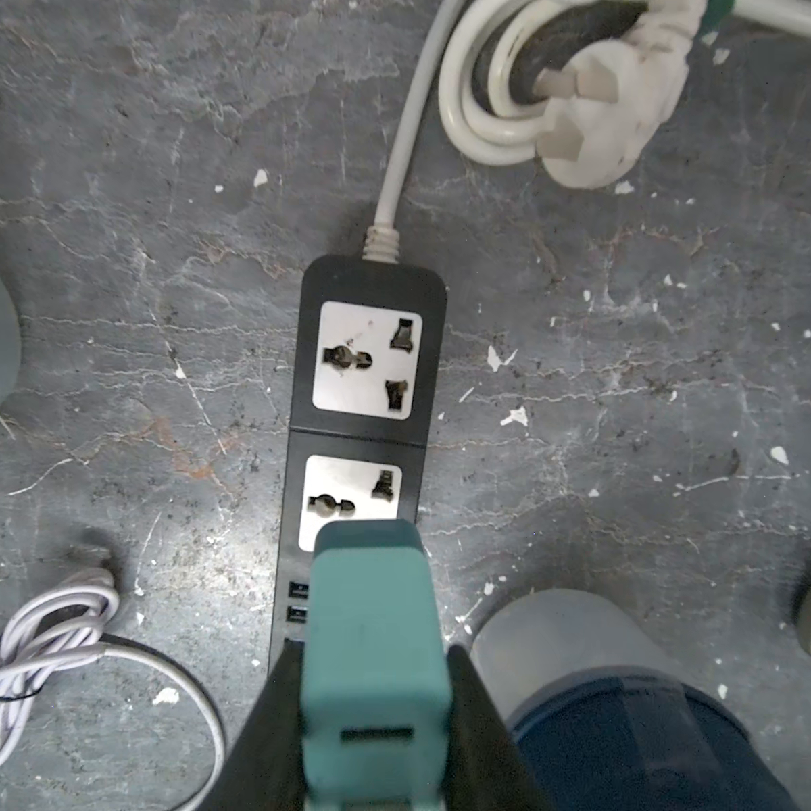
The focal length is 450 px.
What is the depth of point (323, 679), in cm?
7.2
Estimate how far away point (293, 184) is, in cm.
17.1
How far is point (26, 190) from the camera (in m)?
0.172
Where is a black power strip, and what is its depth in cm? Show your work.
Location: (368, 347)
Edges: (286, 457), (422, 472)
Size in the image = sqrt((422 - 286)^2 + (472 - 457)^2) = 137 px
Real size: about 4.7 cm
Distance = focal length * real size / size in the image = 450 * 4.7 / 137 = 15.4 cm
